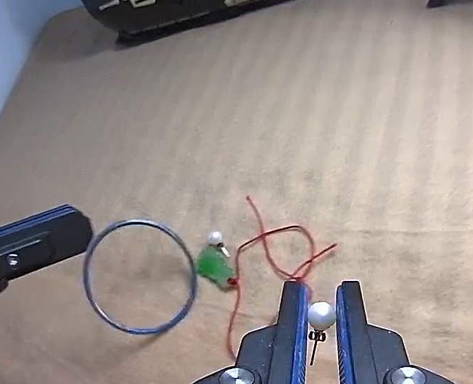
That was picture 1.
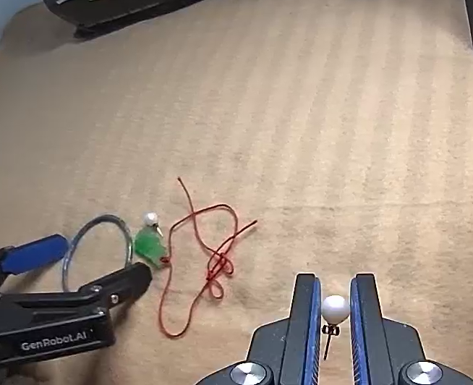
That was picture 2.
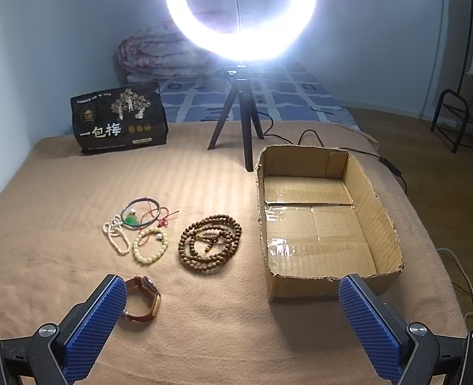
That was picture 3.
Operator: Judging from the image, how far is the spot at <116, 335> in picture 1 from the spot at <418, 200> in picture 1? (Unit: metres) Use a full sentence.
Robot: A string stretched from the spot at <116, 335> in picture 1 to the spot at <418, 200> in picture 1 would measure 0.210m.
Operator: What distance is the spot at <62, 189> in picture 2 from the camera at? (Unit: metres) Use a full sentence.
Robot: Relative to the camera, the spot at <62, 189> in picture 2 sits at a depth of 0.359m.
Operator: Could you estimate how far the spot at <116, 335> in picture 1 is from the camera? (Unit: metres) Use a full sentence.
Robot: The z-distance from the camera to the spot at <116, 335> in picture 1 is 0.275m.
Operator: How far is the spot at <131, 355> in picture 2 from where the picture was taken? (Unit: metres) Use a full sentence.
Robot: Along the camera's viewing axis, the spot at <131, 355> in picture 2 is 0.250m out.
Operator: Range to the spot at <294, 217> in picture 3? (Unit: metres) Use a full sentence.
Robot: From where the picture was taken, the spot at <294, 217> in picture 3 is about 0.384m away.
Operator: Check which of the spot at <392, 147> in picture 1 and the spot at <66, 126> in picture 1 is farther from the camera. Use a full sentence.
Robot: Seen from the camera, of the spot at <392, 147> in picture 1 and the spot at <66, 126> in picture 1 the further one is the spot at <66, 126> in picture 1.
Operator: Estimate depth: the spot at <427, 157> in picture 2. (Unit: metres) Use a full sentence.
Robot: Seen from the camera, the spot at <427, 157> in picture 2 lies at a depth of 0.220m.
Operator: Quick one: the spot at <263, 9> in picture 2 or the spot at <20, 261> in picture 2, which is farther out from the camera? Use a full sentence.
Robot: Of the spot at <20, 261> in picture 2 and the spot at <263, 9> in picture 2, the more distant from the viewpoint is the spot at <263, 9> in picture 2.
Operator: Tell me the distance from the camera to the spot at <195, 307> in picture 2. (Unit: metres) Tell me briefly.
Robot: The depth of the spot at <195, 307> in picture 2 is 0.246m.
